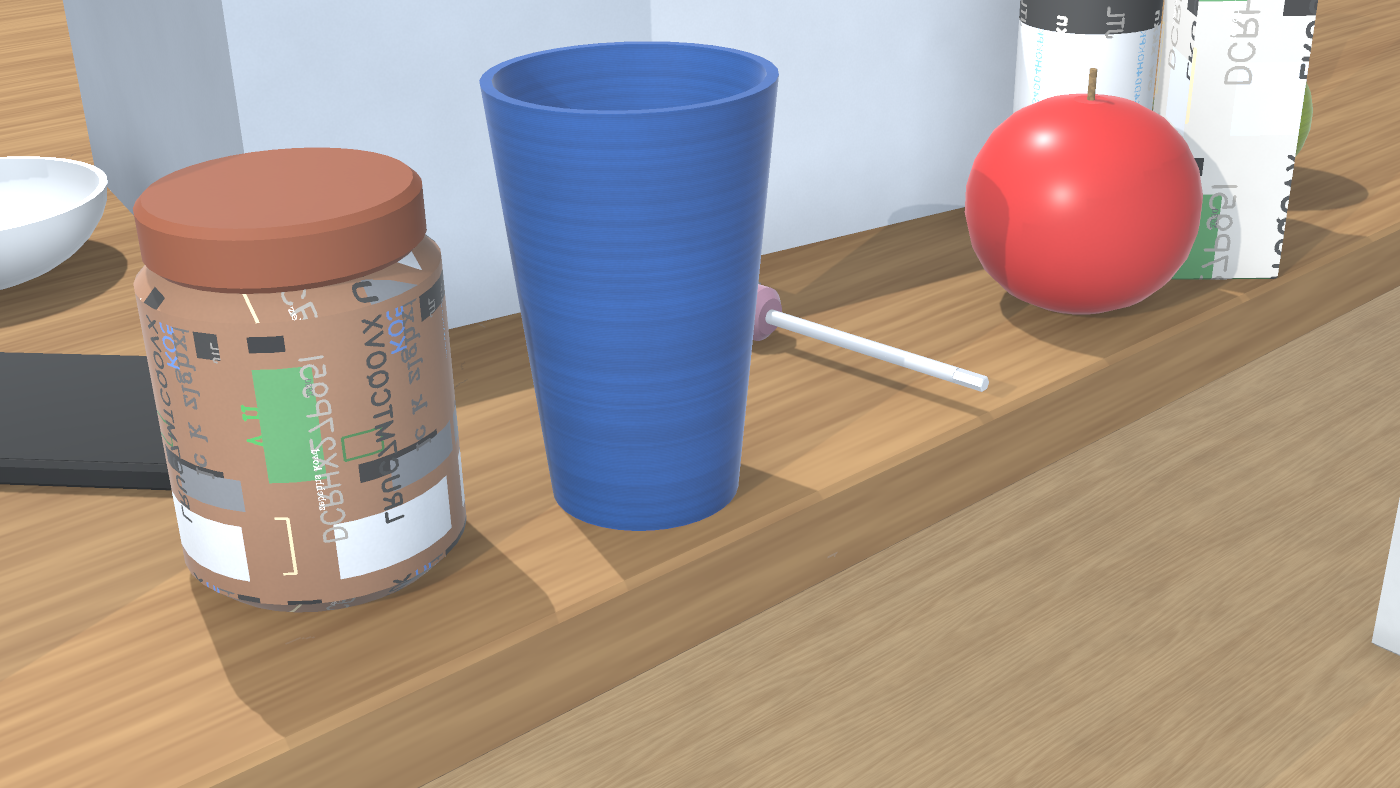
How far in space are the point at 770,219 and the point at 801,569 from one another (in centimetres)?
19.9

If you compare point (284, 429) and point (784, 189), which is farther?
point (784, 189)

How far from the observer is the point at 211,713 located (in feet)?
1.124

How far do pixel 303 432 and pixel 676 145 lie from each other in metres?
0.107

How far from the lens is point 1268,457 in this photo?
2.205 metres

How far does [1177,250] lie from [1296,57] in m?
0.084

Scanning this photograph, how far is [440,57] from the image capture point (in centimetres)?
50.1

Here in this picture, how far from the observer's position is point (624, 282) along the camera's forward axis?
0.373 metres

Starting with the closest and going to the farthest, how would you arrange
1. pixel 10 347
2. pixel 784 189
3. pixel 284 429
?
pixel 284 429 < pixel 10 347 < pixel 784 189

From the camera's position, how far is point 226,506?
362mm

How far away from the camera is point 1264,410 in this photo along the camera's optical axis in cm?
234.1

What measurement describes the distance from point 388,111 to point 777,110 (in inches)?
5.96

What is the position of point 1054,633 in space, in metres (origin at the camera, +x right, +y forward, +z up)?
(0.413, 1.821, -0.279)

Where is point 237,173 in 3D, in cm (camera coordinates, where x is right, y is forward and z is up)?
(-11.0, 37.2, 5.2)

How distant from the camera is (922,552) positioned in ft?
6.532

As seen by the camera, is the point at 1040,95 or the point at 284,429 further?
the point at 1040,95

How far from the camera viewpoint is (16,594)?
388 mm
